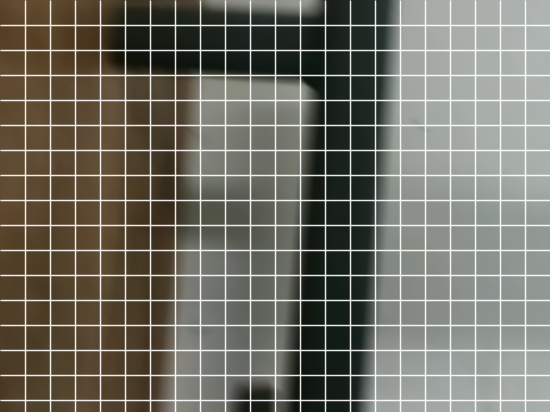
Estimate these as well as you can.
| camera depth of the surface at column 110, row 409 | 8.4 in. |
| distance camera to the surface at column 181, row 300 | 10.3 in. |
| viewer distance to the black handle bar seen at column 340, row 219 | 7.2 in. |
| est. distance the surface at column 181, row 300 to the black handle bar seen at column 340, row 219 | 3.6 in. |
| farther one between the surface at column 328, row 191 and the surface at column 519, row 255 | The surface at column 519, row 255. |
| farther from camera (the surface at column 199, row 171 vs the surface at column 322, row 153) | The surface at column 199, row 171. |
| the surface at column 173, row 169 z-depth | 10.0 in. |
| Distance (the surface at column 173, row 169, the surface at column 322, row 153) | 3.0 in. |
